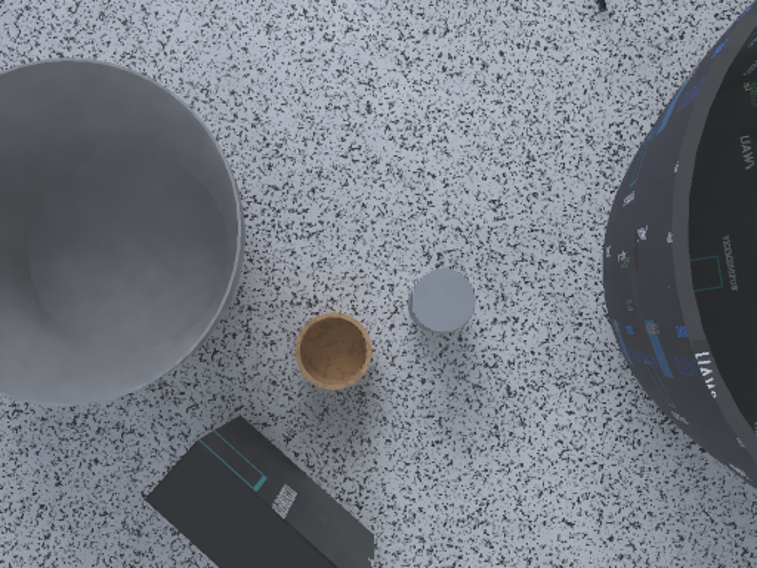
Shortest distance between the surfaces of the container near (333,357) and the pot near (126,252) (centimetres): 3
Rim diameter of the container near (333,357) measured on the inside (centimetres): 3
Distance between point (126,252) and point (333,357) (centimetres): 11
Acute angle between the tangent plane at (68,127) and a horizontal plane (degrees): 75
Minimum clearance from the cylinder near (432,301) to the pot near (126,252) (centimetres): 7
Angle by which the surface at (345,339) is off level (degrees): 0
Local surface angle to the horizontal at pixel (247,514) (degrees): 0
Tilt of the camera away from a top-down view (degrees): 3
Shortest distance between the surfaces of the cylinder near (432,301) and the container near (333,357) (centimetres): 2
